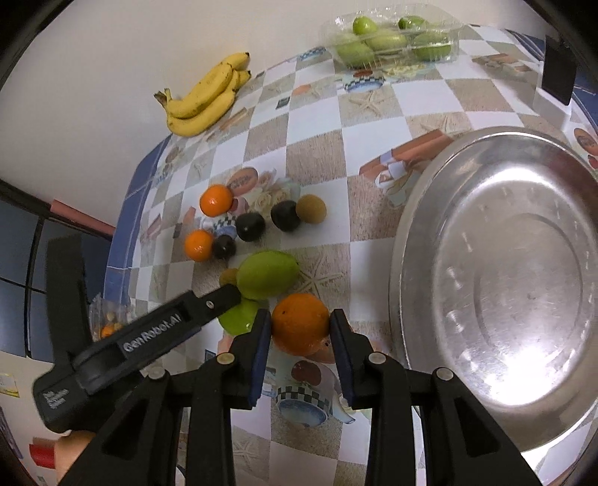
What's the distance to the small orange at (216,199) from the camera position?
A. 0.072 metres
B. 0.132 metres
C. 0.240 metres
C
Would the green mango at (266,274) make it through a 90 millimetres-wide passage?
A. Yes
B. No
A
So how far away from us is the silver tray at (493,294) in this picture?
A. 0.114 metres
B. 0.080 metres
A
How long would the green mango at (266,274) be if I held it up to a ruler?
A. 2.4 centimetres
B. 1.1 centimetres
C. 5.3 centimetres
C
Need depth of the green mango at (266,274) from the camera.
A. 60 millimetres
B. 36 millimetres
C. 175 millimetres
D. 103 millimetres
C
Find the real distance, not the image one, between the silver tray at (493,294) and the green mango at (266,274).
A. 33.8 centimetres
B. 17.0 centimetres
B
